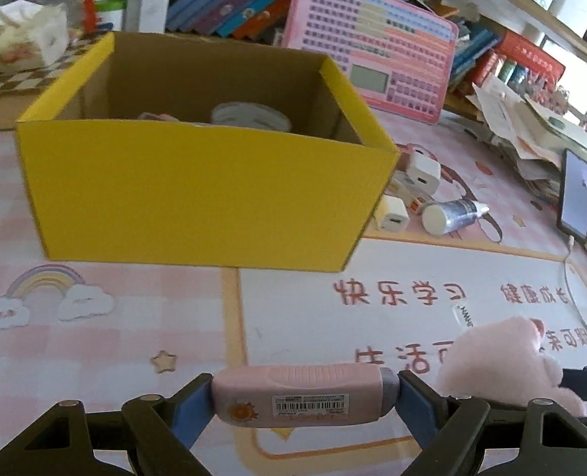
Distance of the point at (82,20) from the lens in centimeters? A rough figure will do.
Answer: Maybe 48 cm.
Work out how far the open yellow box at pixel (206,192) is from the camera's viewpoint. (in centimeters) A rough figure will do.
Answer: The open yellow box at pixel (206,192) sits about 23 cm away.
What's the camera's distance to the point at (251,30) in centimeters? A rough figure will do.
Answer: It's 61 cm away.
